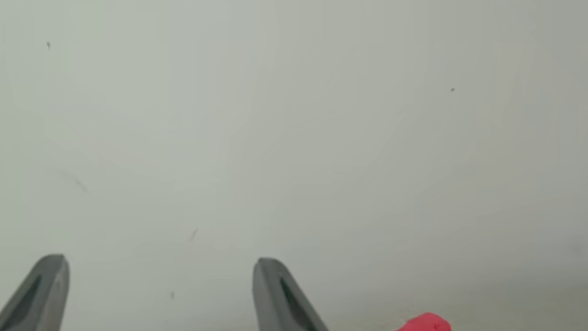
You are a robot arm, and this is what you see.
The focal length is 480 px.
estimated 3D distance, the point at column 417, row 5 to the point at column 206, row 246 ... 0.415 m
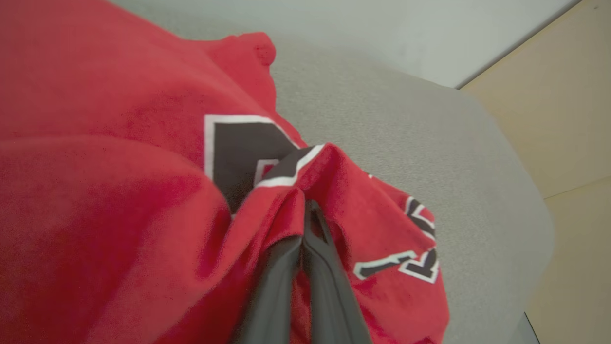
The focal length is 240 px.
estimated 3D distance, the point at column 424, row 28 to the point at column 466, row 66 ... 0.257 m
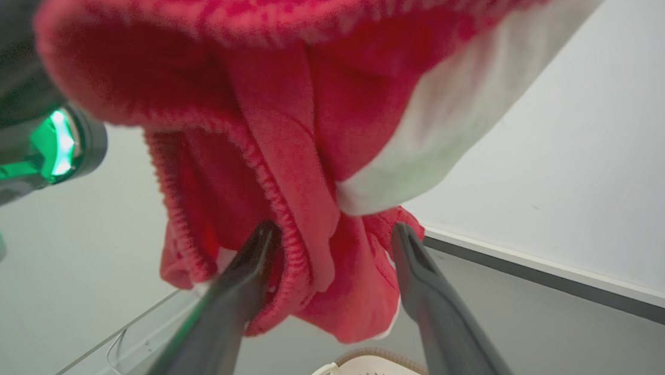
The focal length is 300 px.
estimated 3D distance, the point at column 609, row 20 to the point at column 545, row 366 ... 0.559 m
